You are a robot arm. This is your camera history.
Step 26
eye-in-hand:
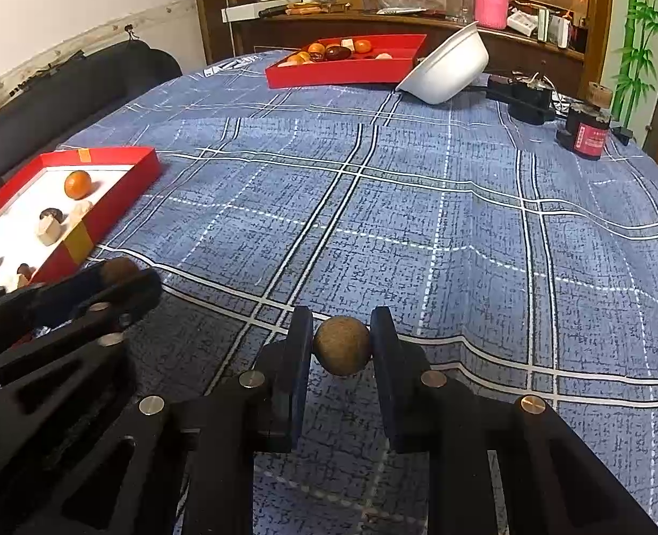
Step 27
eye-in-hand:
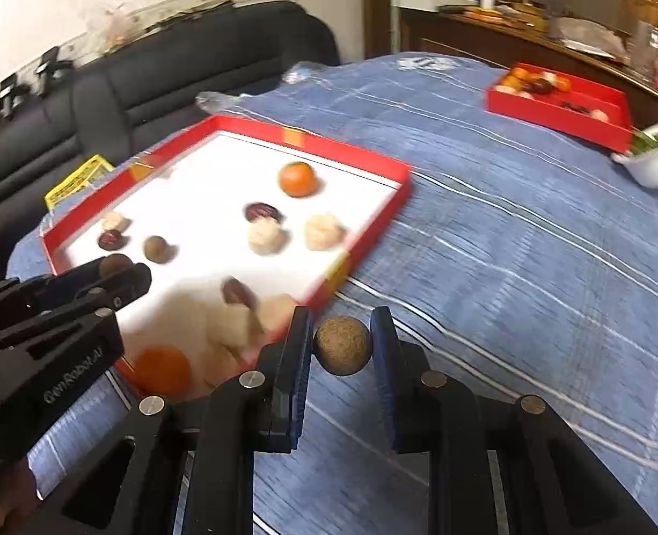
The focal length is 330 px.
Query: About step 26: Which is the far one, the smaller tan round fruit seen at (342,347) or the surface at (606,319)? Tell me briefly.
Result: The surface at (606,319), by depth.
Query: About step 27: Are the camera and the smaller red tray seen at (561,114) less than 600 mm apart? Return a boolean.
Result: true
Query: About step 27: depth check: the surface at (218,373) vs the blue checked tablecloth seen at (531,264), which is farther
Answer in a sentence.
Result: It would be the blue checked tablecloth seen at (531,264).
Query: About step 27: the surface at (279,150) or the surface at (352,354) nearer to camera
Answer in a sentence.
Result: The surface at (352,354) is closest.
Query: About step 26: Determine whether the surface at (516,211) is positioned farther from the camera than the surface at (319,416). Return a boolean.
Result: true
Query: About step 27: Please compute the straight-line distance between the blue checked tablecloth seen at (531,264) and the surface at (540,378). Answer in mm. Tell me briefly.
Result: Estimated: 95 mm.
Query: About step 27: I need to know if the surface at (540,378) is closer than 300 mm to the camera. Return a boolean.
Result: true
